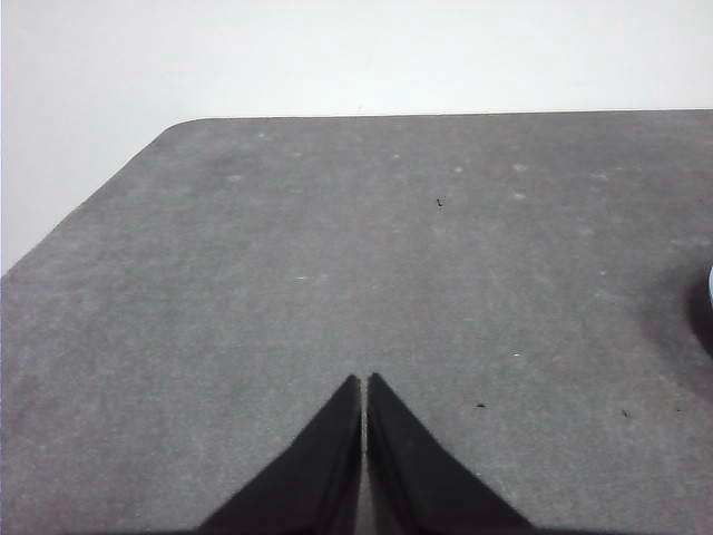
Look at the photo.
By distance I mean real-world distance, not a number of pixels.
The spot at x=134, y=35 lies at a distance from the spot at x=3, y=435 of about 557 mm.
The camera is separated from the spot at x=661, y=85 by 681 mm.
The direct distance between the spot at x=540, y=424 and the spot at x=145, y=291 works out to 273 mm.
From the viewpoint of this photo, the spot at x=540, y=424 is 257 mm away.
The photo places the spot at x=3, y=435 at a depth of 257 mm.
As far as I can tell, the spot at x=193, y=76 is 675 mm from the camera.
